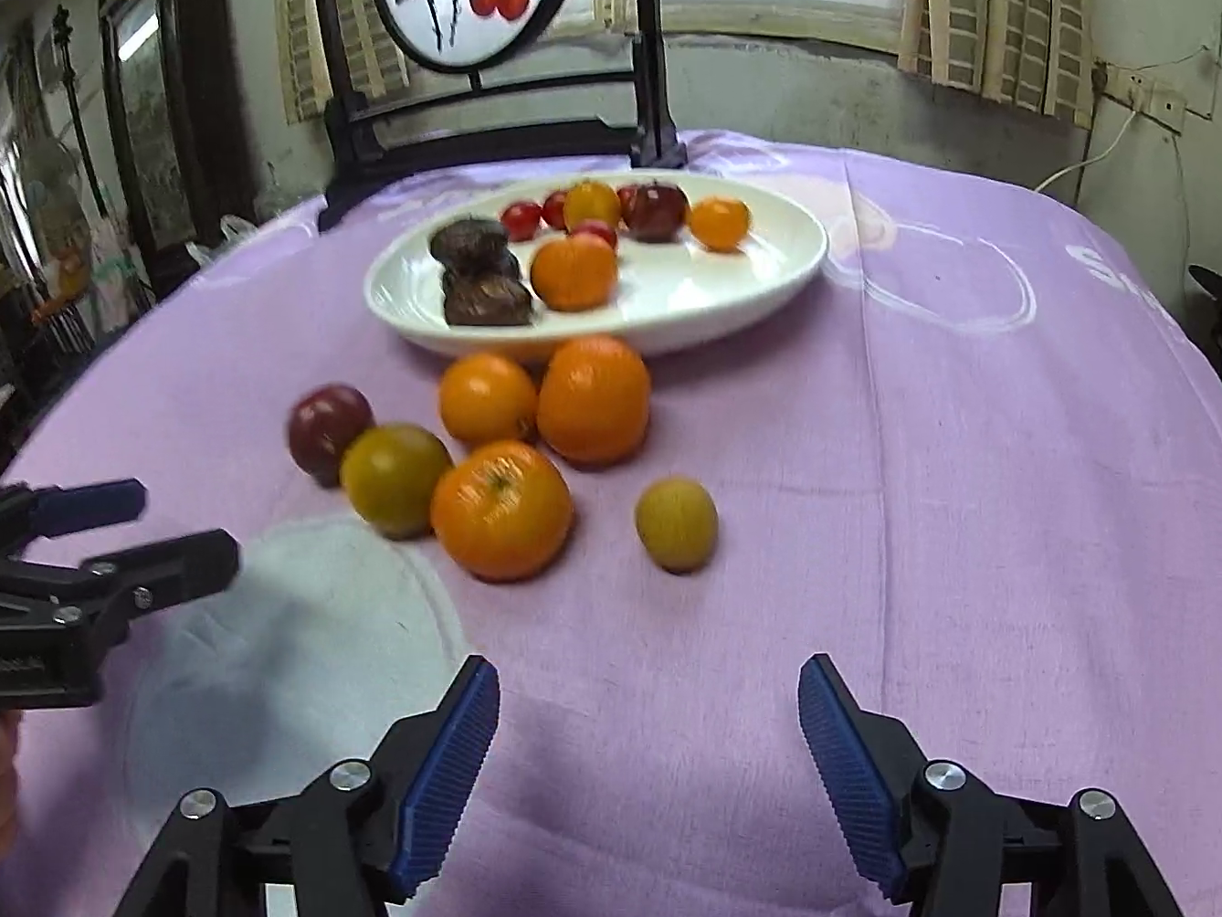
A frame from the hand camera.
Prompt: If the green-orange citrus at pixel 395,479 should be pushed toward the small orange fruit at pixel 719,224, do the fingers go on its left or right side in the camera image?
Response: left

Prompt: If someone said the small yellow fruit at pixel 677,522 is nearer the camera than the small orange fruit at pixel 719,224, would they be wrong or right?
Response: right

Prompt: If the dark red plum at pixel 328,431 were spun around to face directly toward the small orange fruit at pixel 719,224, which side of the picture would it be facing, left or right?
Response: right

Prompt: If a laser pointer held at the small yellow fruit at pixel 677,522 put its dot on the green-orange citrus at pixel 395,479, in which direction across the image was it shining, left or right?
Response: left

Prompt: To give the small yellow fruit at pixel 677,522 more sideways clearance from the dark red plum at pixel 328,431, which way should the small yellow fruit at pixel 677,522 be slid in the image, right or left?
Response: right

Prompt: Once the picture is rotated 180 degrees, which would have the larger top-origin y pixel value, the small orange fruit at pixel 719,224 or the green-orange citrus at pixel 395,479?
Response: the small orange fruit

